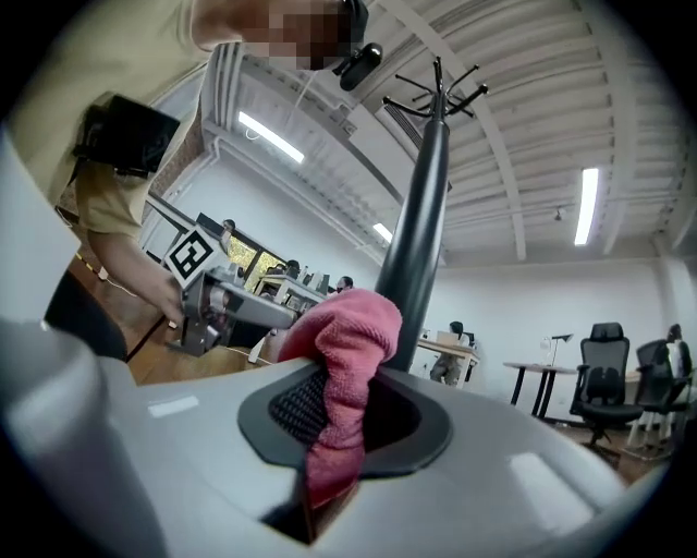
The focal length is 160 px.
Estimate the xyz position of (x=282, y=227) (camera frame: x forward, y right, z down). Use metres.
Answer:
(3.381, -1.472, -1.034)

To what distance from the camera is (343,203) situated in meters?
3.536

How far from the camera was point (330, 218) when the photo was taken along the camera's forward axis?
3229 millimetres

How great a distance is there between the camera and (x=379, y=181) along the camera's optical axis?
228.2cm

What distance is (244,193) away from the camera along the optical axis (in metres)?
2.821

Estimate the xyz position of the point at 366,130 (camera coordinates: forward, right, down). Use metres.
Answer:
(1.593, 0.197, -1.726)

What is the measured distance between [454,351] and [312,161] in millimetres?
3660

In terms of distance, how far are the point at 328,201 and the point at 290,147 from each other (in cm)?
178.5

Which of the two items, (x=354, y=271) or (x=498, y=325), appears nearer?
(x=498, y=325)

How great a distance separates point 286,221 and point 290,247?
1.930 feet

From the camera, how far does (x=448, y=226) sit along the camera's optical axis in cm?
286.2

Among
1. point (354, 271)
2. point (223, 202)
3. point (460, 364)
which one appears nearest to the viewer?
point (460, 364)

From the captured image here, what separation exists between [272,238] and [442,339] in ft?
11.783

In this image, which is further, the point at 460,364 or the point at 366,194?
the point at 366,194

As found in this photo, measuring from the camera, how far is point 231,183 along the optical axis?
8.615 feet

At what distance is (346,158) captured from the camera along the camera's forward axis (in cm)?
211.3

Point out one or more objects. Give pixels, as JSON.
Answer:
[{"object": "pole", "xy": [419, 235]}]

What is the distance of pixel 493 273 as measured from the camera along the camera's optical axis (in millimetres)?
2611
